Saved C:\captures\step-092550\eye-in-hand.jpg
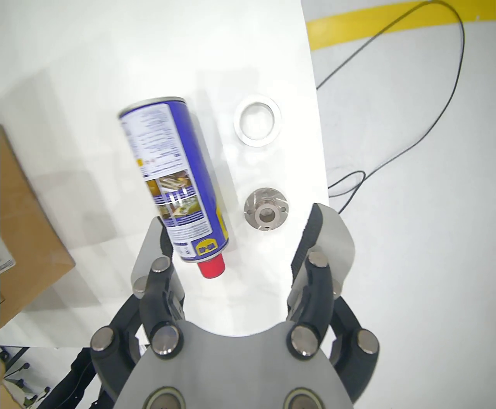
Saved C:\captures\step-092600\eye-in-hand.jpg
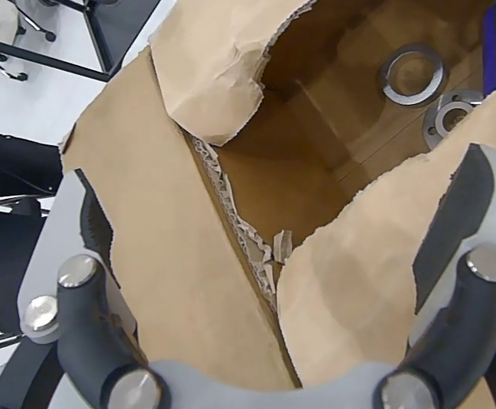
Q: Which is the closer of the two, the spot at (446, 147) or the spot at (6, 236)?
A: the spot at (446, 147)
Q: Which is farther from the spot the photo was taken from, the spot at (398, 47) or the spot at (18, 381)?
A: the spot at (398, 47)
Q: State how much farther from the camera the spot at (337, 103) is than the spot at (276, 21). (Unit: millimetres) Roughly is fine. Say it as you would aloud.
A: one hundred seventy millimetres
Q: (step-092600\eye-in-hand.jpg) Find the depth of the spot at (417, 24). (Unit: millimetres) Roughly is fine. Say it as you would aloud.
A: two hundred eighty-four millimetres
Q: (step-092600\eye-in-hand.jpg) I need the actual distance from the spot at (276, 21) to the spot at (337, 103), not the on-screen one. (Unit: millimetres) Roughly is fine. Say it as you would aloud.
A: one hundred eighty-four millimetres
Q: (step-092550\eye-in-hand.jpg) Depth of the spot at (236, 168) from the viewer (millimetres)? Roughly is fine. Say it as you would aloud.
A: two hundred twenty-nine millimetres
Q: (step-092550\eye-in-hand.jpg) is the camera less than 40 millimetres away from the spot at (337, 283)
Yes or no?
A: no
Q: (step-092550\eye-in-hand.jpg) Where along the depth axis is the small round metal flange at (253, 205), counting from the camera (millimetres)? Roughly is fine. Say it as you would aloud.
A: two hundred thirty-two millimetres
